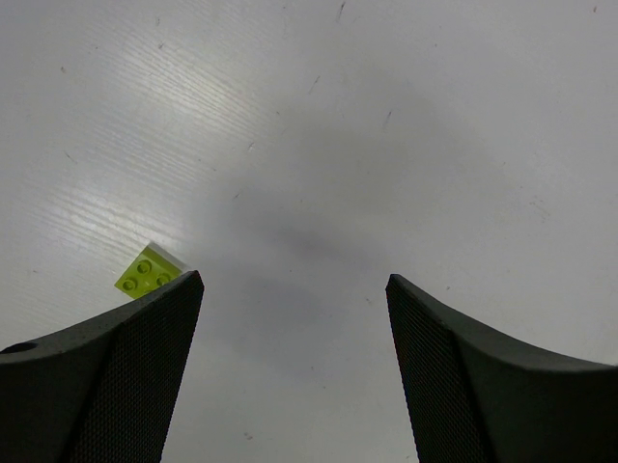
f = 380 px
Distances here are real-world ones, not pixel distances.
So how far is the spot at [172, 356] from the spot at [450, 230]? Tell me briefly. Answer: Somewhere around 273mm.
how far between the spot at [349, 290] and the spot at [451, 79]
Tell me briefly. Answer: I get 192mm.
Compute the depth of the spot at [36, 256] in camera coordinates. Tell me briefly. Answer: Depth: 267mm.
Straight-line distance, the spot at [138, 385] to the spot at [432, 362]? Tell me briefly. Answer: Just about 76mm.
